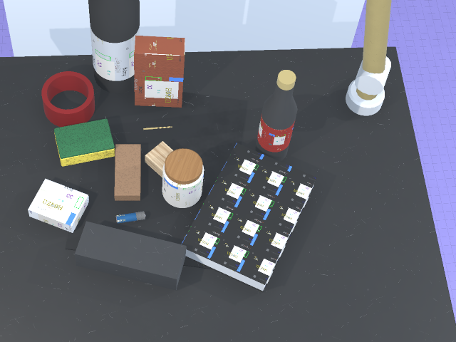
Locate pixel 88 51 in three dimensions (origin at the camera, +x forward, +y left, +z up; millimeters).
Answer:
(2300, 329, 282)

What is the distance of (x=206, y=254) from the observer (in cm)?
165.6

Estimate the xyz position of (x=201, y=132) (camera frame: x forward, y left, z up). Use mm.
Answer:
(1817, 50, 71)

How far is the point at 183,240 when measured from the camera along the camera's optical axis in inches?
65.58

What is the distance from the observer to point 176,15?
2212 mm

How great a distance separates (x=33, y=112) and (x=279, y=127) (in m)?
0.471

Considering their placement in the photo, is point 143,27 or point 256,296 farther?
point 143,27

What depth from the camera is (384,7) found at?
162.6 cm

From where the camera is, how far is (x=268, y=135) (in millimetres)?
1724

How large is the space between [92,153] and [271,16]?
2.256 ft

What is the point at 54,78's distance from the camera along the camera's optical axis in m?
1.799

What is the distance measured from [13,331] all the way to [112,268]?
19.1cm

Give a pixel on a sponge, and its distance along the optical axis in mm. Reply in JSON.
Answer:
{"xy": [84, 142], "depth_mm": 1748}

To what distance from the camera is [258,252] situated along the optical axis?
1665 mm

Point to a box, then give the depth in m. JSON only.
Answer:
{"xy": [159, 70], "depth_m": 1.740}

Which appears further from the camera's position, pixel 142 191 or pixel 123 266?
pixel 142 191

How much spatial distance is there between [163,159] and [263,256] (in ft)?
0.854

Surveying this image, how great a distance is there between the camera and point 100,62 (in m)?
1.776

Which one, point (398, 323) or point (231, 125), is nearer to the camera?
point (398, 323)
